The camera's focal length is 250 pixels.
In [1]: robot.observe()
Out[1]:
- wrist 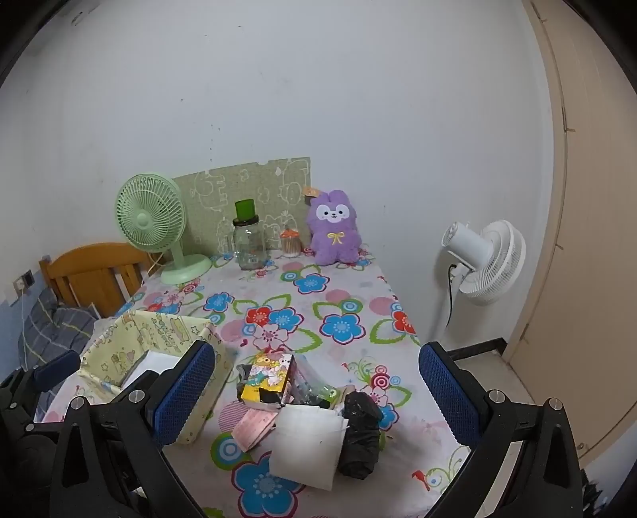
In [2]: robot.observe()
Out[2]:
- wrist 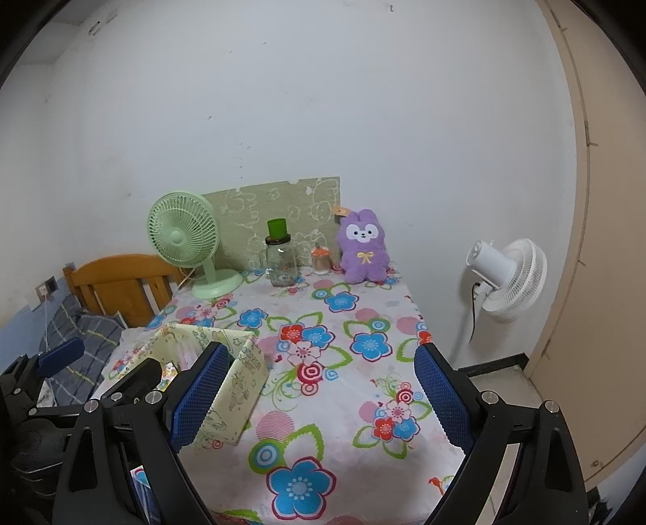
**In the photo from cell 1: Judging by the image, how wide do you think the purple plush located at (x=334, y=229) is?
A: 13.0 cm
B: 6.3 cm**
A: 13.0 cm

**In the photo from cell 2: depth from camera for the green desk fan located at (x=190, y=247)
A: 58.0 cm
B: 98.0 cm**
A: 58.0 cm

